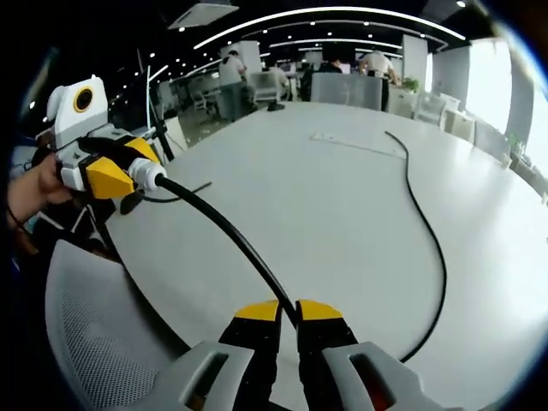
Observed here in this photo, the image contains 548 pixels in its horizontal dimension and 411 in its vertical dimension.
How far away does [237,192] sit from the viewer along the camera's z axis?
1.208ft

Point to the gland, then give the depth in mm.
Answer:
(155,177), 92 mm

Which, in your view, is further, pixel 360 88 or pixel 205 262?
pixel 360 88

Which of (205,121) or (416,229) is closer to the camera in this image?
(416,229)

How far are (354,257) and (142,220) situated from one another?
0.45 metres

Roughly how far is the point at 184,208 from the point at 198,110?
192.41 inches

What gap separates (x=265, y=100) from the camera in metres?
2.56

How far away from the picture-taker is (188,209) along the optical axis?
348 millimetres

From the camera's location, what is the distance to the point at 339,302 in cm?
19.1

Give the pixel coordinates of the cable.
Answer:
(224, 229)

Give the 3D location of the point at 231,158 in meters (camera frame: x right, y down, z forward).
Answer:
(-0.144, -0.155, 0.489)

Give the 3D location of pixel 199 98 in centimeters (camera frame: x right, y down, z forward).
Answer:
(-219.9, -308.2, 377.0)

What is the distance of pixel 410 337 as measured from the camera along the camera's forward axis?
0.444ft

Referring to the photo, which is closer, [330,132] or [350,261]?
[350,261]

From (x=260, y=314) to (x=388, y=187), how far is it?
1.165 ft

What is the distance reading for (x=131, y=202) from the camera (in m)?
0.38

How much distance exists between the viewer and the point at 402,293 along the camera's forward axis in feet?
0.59

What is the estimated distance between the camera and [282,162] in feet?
1.43

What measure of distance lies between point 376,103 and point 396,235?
3.137 ft
